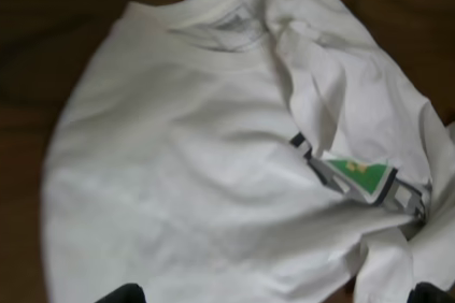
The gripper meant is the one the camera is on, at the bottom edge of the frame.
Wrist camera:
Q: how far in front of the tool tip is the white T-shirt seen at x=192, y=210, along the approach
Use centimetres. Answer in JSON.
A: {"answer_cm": 15.6}
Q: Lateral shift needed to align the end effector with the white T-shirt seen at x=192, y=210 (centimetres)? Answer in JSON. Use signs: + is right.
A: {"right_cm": -6.6}
